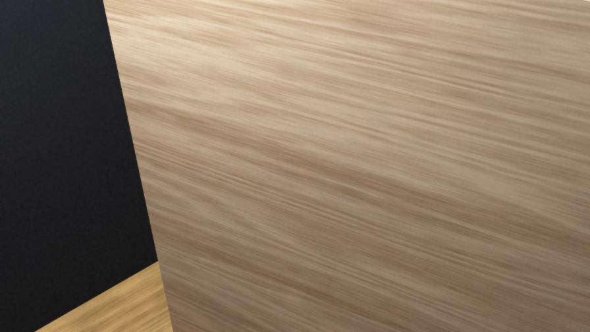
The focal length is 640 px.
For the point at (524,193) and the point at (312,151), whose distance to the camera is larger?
The point at (312,151) sits farther back.

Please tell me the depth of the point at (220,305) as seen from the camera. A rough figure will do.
Roughly 0.60 m.

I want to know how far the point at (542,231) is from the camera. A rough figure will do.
I'd estimate 0.37 m.

